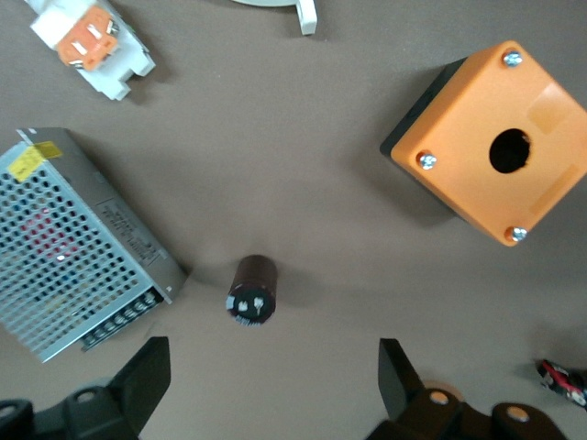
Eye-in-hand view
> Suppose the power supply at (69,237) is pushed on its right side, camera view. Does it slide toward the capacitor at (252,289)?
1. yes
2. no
2
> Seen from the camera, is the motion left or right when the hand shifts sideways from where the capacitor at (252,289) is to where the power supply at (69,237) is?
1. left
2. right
1
